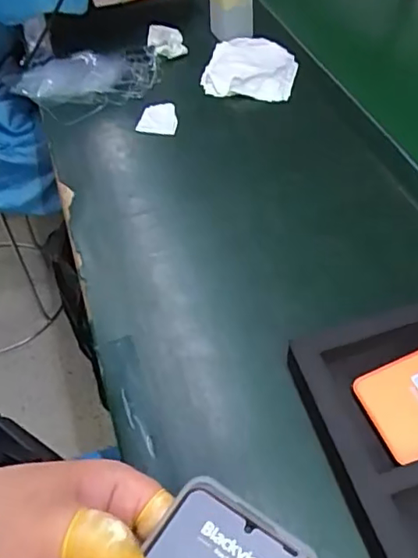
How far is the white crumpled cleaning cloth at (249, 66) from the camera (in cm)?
77.1
